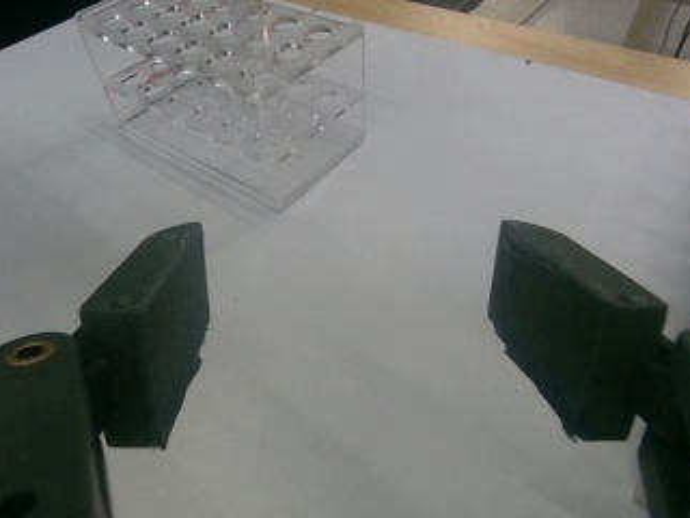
Checking: how far is pixel x=673, y=24 from my camera right now (inches)? Leave out the unit.
49.7

What's the camera depth reading for pixel x=438, y=391 (inches)? Leave out the unit.
7.5

Check if pixel x=350, y=208 is closer to camera than pixel x=624, y=290.
no

Tell me the distance between the camera and pixel x=346, y=391. (Unit: inches) Leave out the unit.
7.5

I want to know how far pixel x=257, y=398 is from the camera. (Unit: inches) Leave out the unit.
7.4

